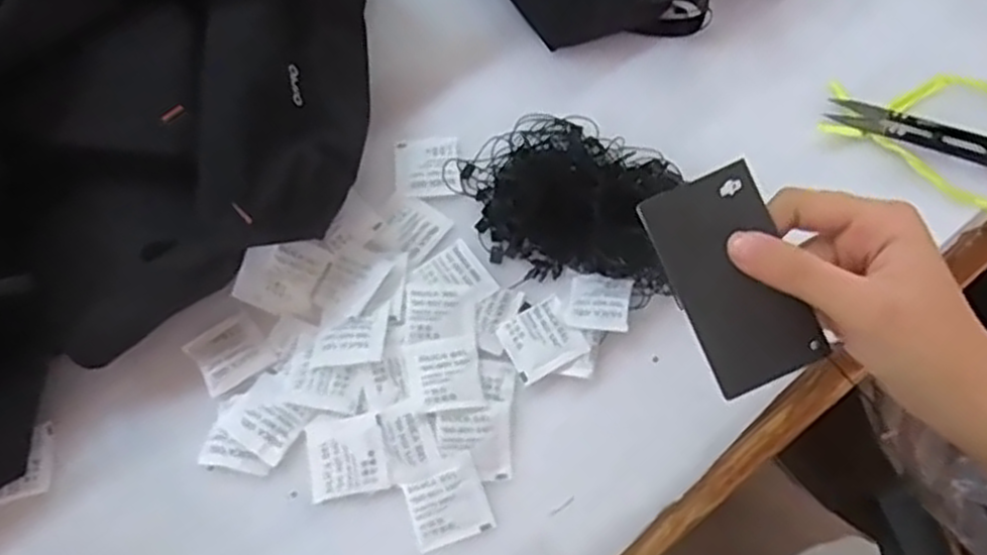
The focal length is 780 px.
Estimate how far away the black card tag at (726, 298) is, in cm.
32.6
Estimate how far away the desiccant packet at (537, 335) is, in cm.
43.0
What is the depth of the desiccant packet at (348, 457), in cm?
40.5
